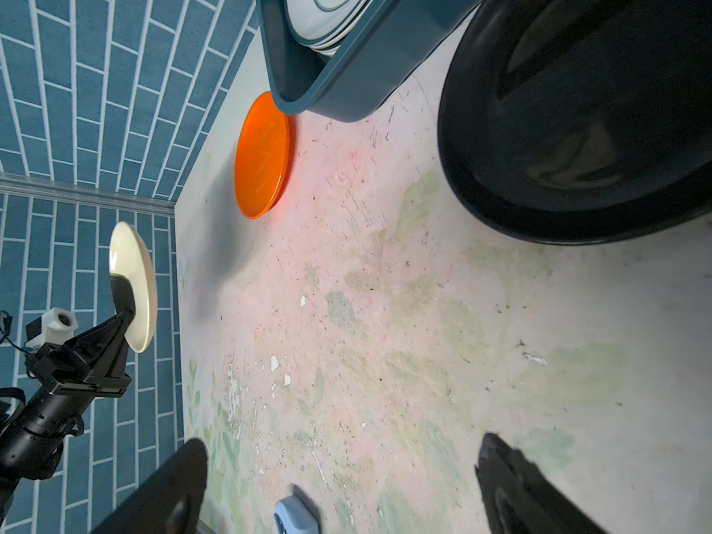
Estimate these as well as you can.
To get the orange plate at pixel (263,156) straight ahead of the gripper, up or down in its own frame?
Up.
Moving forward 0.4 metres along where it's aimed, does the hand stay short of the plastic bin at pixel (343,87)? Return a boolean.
False
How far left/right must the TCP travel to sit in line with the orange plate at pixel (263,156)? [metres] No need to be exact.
0.10 metres to the left.
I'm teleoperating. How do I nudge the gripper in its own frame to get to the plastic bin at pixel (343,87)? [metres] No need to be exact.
0.01 metres to the right, 0.10 metres up, 0.18 metres forward.
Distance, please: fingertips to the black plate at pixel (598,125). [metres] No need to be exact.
Around 0.18 metres.
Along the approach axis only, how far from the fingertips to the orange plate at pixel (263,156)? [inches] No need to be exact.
Around 15 inches.
